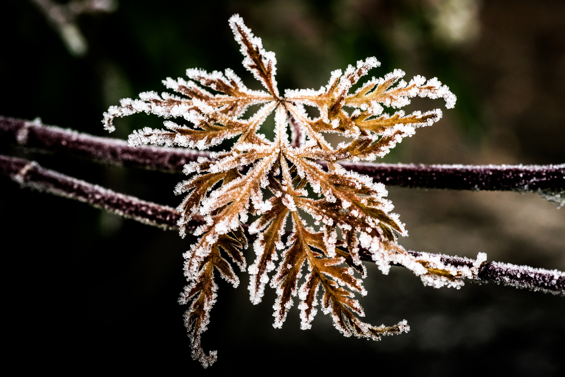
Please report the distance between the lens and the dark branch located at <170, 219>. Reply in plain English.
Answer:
From where the picture was taken, the dark branch located at <170, 219> is about 3.3 in away.
